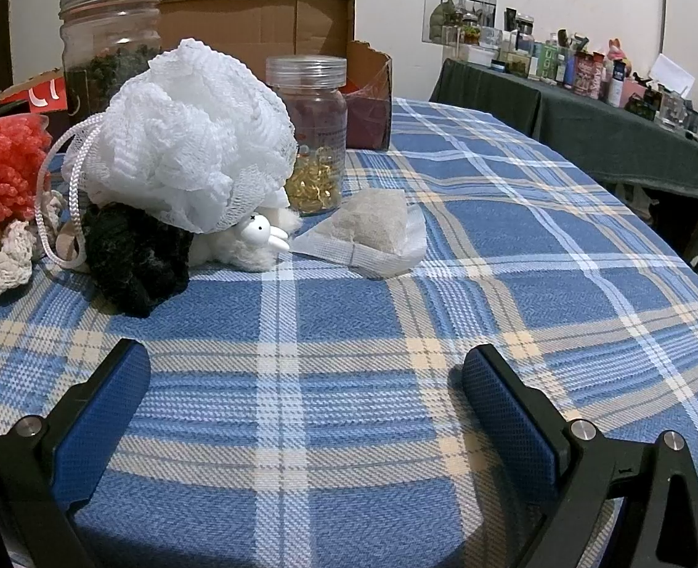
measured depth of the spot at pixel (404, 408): 10 centimetres.
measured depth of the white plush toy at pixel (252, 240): 14 centimetres.
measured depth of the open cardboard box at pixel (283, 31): 42 centimetres.
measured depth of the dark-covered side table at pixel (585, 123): 73 centimetres.
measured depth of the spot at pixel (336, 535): 7 centimetres.
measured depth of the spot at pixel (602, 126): 74 centimetres.
